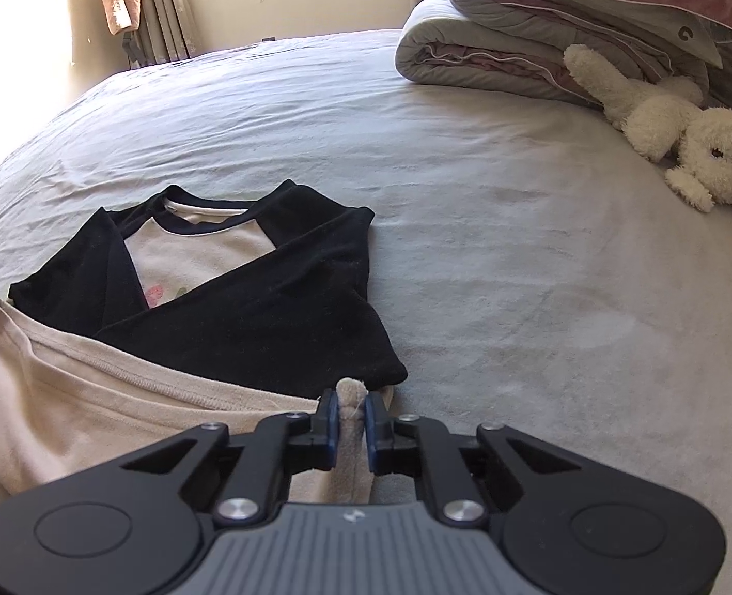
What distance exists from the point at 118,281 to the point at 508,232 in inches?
12.66

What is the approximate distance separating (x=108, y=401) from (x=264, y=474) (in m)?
0.16

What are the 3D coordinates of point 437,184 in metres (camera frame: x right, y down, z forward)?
(0.067, -0.105, 0.344)

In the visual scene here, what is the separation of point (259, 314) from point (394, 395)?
9.9 cm

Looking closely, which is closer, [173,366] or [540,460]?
[540,460]

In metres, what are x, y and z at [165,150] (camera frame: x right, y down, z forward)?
(-0.299, -0.223, 0.492)

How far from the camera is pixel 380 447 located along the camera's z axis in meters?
0.09

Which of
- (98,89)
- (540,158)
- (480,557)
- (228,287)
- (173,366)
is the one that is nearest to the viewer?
(480,557)

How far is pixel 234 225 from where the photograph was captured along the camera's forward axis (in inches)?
12.46

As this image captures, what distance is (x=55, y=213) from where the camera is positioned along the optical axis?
16.39 inches

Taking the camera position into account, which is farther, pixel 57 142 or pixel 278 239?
pixel 57 142

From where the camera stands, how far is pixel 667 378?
0.609 feet

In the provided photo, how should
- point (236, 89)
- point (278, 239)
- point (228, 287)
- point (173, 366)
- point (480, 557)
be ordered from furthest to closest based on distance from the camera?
point (236, 89), point (278, 239), point (228, 287), point (173, 366), point (480, 557)

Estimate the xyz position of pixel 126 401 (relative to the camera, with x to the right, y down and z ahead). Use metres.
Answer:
(-0.126, 0.055, 0.169)

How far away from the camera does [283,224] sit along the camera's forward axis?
30.9 centimetres

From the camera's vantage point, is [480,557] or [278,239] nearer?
[480,557]

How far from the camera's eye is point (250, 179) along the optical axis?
15.22 inches

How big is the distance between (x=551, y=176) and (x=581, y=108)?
281 mm

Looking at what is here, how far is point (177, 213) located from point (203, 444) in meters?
0.33

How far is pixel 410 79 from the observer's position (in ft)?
1.90

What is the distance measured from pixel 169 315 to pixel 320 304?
106 mm

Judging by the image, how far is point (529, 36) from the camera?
1.528ft

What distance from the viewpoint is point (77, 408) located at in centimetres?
16.8
